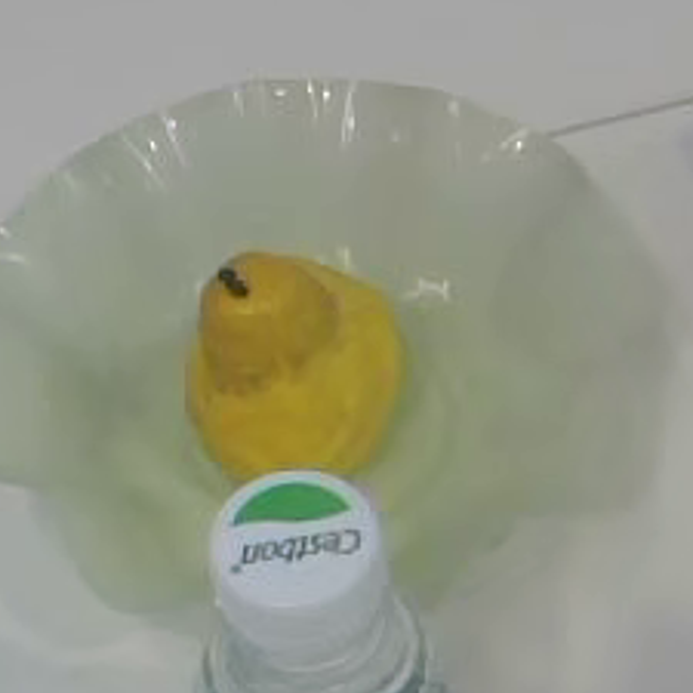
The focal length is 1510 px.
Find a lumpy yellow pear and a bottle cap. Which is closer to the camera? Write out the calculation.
Lumpy yellow pear: at (297, 358), depth ≈ 44.1 cm
Bottle cap: at (297, 543), depth ≈ 26.9 cm
Depths: 26.9 < 44.1
Closer to the camera: bottle cap
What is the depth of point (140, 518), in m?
0.47
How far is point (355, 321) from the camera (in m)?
0.46
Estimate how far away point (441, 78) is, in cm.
60.2
